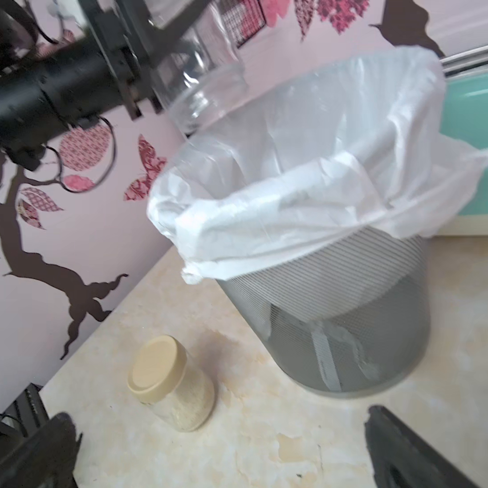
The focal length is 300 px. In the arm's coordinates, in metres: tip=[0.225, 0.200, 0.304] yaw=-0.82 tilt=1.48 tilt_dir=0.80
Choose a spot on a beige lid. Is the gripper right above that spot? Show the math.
Beige lid: pixel (156, 373)
Where the gripper would land: below the image
Error right in the image ≈ -0.179 m
Error up in the image ≈ 0.195 m
Image right, in the arm's axes = (cos(yaw), sin(yaw)) = (cos(-0.82), sin(-0.82)) = (0.682, -0.731)
Image up, in the arm's axes = (-sin(yaw), cos(yaw)) = (0.731, 0.682)
Move = error right × image right + error up × image up = -0.179 × (0.682, -0.731) + 0.195 × (0.731, 0.682) = (0.020, 0.264) m
Target = tip + move = (0.225, 0.200) + (0.020, 0.264) = (0.245, 0.464) m
Distance to move = √(0.020² + 0.264²) = 0.265 m
Lined up (within 0.02 m)? 0.265 ≥ 0.02, so no
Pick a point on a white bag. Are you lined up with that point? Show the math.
White bag: pixel (334, 158)
Where the gripper would land: below the image
Error right in the image ≈ 0.078 m
Error up in the image ≈ 0.128 m
Image right, in the arm's axes = (cos(yaw), sin(yaw)) = (cos(-0.82), sin(-0.82)) = (0.682, -0.731)
Image up, in the arm's axes = (-sin(yaw), cos(yaw)) = (0.731, 0.682)
Move = error right × image right + error up × image up = 0.078 × (0.682, -0.731) + 0.128 × (0.731, 0.682) = (0.147, 0.030) m
Target = tip + move = (0.225, 0.200) + (0.147, 0.030) = (0.372, 0.230) m
Distance to move = √(0.147² + 0.030²) = 0.150 m
Lined up (within 0.02 m)? 0.150 ≥ 0.02, so no
